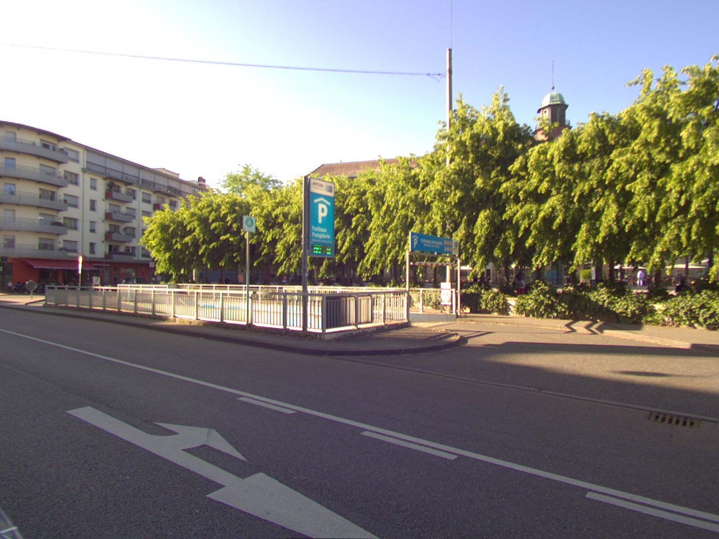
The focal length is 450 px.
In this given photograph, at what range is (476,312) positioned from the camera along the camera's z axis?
61.6 feet

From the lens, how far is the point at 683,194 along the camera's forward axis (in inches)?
509

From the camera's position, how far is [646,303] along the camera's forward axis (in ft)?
45.6

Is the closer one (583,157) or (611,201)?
(611,201)

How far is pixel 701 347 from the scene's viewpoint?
10058 mm

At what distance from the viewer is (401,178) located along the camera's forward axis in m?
20.3

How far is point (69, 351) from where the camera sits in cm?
898

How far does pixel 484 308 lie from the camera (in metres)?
18.3

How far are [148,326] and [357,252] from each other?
12.2 meters

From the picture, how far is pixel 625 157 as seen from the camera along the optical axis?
12919 mm

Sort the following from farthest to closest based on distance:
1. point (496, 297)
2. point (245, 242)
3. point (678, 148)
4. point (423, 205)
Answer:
1. point (245, 242)
2. point (423, 205)
3. point (496, 297)
4. point (678, 148)

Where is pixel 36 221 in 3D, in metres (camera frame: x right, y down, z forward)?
(-37.18, -5.35, 49.01)

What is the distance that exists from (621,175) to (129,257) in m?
63.0

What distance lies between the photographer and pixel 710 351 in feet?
31.8

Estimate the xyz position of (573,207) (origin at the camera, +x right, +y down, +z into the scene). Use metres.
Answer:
(6.78, -1.91, 14.83)

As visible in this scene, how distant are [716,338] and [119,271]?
66.6 m

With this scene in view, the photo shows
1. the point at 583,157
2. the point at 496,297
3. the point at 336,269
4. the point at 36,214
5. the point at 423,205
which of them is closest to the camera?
the point at 583,157

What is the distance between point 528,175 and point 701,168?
16.1 ft

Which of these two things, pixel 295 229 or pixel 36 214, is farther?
pixel 36 214

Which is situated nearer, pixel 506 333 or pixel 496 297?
pixel 506 333

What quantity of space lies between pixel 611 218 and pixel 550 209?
1692mm

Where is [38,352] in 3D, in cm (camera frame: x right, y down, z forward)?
(-661, 166, 879)

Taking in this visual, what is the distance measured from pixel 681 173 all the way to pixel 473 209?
6.60m
